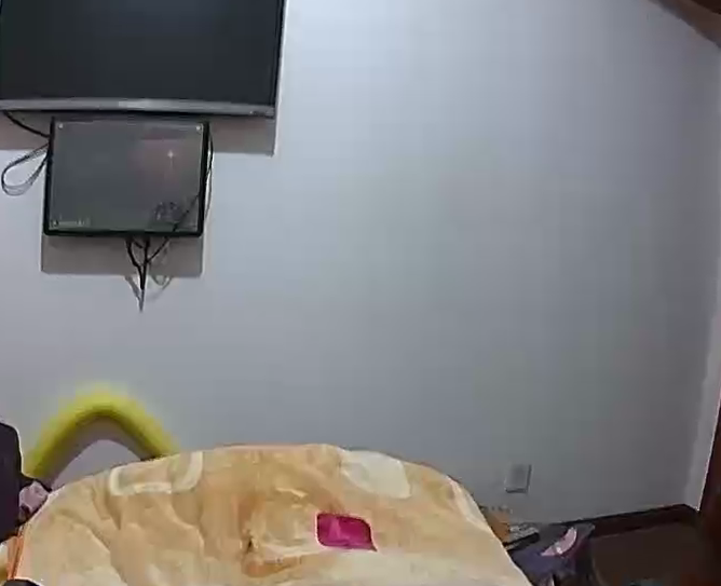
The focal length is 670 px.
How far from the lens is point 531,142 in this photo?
1.974 metres

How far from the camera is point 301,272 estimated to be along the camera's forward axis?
1771 millimetres

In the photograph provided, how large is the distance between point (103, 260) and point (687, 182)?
6.466ft

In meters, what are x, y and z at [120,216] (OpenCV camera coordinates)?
(-0.575, -0.198, 1.529)

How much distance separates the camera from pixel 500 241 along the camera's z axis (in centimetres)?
196.3

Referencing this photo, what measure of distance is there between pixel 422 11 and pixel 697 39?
1.182 meters

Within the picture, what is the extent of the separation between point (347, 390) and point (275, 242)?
459 mm

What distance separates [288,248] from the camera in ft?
5.759

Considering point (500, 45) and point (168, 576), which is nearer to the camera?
point (168, 576)

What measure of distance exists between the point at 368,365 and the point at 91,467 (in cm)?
81.5

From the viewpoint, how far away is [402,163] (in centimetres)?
183.9

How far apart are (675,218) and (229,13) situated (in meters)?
1.640

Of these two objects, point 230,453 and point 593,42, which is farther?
point 593,42

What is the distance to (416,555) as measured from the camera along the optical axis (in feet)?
2.917

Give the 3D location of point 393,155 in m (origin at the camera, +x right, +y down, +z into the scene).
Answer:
(0.092, -0.385, 1.829)

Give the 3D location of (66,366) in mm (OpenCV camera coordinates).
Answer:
(-754, 171, 1580)

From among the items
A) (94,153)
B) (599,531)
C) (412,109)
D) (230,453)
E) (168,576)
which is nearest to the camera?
(168,576)

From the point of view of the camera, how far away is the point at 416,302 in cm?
189.0

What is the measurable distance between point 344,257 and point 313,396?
0.392 metres

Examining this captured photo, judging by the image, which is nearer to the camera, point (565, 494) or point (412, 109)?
point (412, 109)

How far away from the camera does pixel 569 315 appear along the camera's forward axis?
6.806 ft

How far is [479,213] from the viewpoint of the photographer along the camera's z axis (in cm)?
193.4

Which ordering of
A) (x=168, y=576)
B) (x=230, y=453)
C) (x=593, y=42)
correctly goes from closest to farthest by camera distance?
(x=168, y=576)
(x=230, y=453)
(x=593, y=42)
